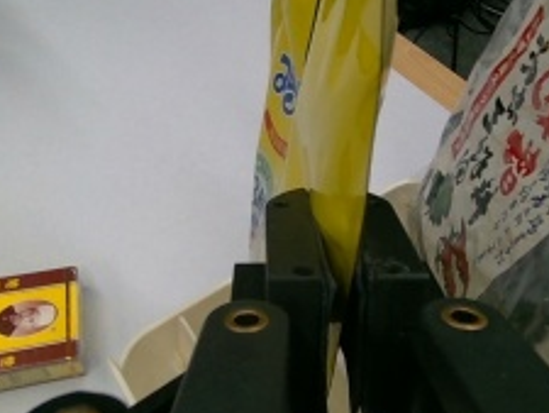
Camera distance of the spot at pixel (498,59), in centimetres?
Around 23.7 cm.

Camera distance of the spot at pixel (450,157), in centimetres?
Around 26.2 cm.

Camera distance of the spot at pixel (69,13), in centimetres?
Around 51.2 cm.

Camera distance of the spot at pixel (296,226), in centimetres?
Around 9.6 cm.

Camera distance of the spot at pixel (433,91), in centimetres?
Around 50.1 cm.

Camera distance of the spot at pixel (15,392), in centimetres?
Around 29.1 cm.

